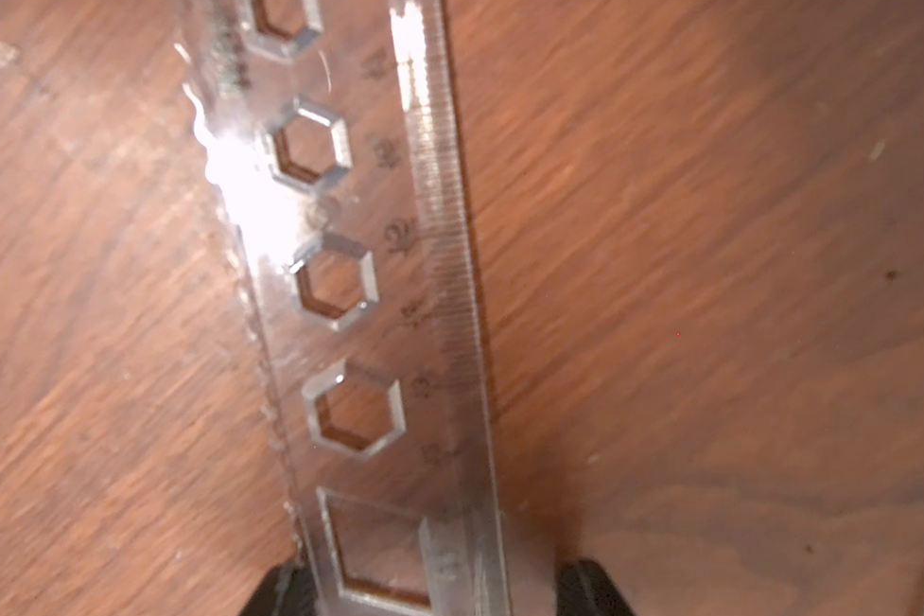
tcp to the stencil ruler at pixel 414,126 along the approach axis, how far
(Unit: cm) Just the number. 1.5
Before approaching the stencil ruler at pixel 414,126, how far must I move horizontally and vertically to be lined up? (Unit: cm) Just the number. Use signs: + is left and up. [0.5, 6.5]
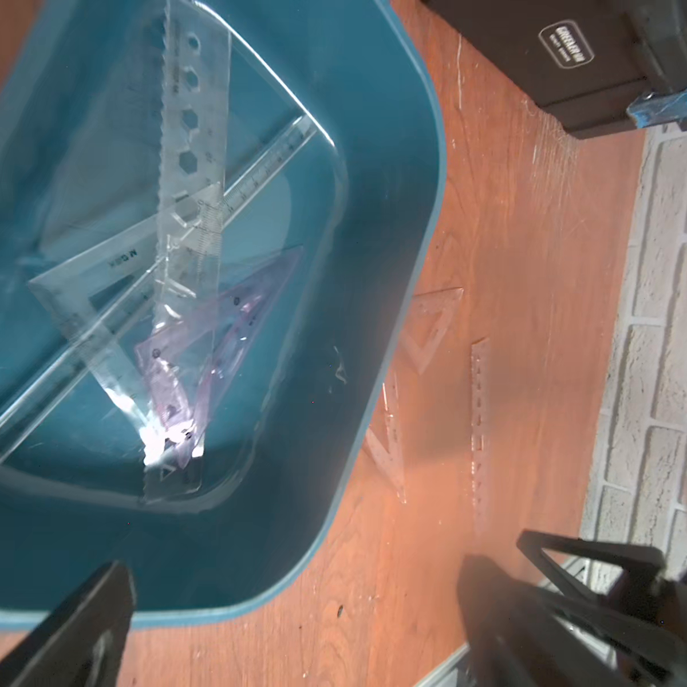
tcp to the purplish set square at pixel 209,344 along the approach axis, how far
(Unit: cm) Just the number. 11.9
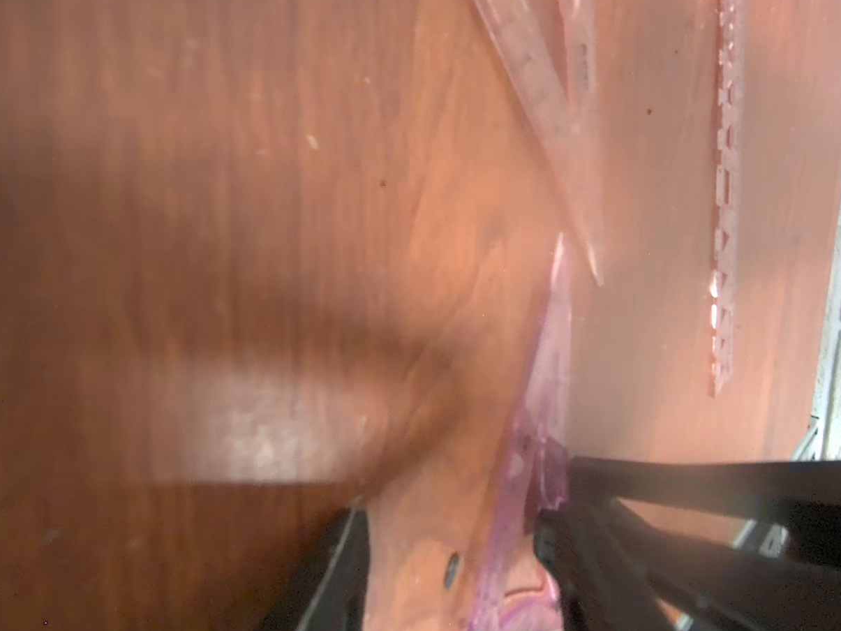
tcp to the set square at pixel 539,404 along the approach axis, how far
(Unit: cm) Just the number. 4.3
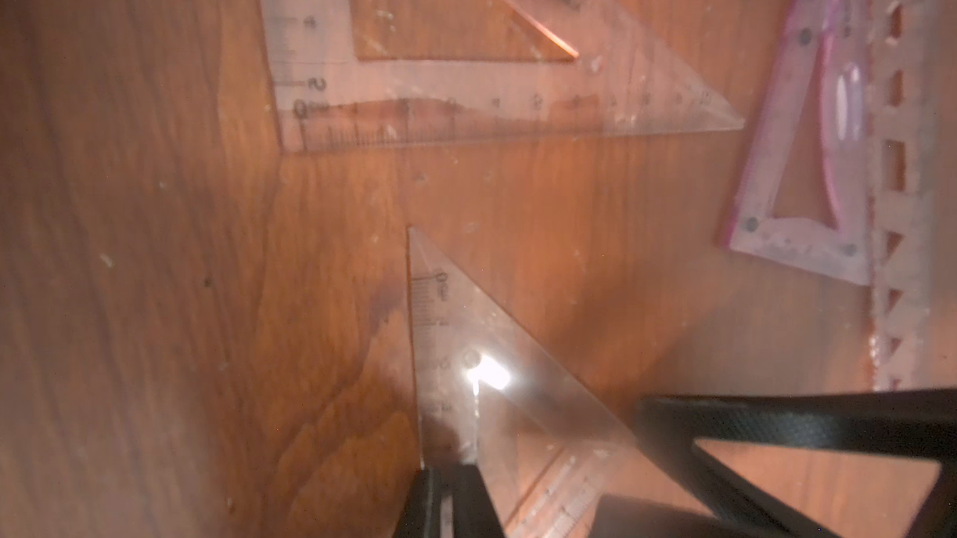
tcp to the purplish set square at pixel 788,182 along the approach axis, how far
(Unit: cm) Just the number. 4.9
